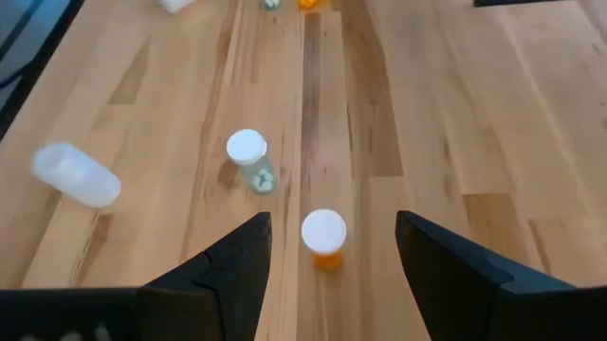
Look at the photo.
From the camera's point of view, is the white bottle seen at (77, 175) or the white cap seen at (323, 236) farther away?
The farther one is the white bottle.
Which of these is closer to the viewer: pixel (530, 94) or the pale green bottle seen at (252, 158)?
Should be the pale green bottle seen at (252, 158).
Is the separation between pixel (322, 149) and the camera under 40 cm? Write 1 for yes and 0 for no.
1
